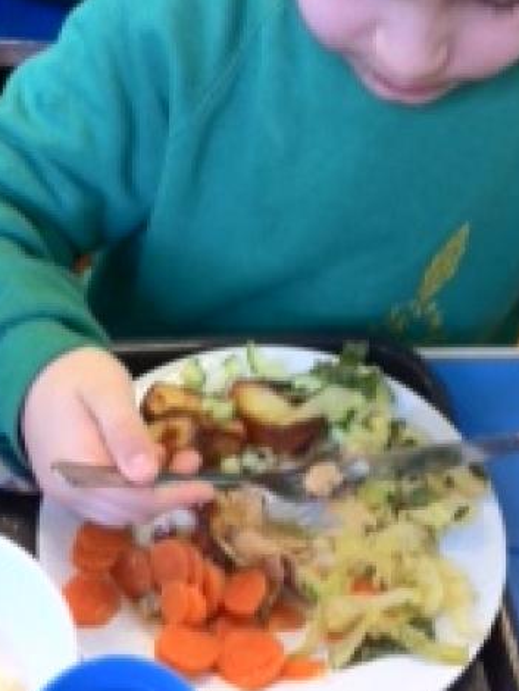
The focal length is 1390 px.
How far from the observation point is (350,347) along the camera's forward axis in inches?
33.7

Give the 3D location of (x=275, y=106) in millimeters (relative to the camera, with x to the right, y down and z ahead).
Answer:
(10, -147, 864)

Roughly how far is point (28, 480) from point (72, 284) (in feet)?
0.47

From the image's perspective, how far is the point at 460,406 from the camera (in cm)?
87

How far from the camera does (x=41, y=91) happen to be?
2.84 feet

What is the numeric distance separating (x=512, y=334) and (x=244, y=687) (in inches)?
18.2

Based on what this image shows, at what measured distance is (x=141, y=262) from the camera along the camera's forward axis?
94cm

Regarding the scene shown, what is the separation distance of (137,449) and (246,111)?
0.25 m

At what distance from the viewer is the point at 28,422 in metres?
0.76

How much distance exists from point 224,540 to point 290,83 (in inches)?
11.5

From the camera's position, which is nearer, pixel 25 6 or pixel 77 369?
pixel 77 369

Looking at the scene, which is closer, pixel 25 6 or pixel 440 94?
pixel 440 94

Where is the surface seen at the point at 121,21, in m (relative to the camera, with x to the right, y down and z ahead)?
(-0.08, -0.19, 0.84)

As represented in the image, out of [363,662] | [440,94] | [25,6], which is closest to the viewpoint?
[363,662]

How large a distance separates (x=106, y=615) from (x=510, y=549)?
236mm

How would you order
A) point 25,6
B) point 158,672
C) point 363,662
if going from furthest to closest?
1. point 25,6
2. point 363,662
3. point 158,672

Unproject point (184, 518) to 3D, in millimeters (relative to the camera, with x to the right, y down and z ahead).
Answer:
(-41, 94, 751)

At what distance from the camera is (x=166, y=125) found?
87 centimetres

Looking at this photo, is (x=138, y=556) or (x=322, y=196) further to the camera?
(x=322, y=196)

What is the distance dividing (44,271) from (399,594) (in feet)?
0.94

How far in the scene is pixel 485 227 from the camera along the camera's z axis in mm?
928

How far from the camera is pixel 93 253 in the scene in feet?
3.17

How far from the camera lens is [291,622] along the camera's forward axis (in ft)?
2.41
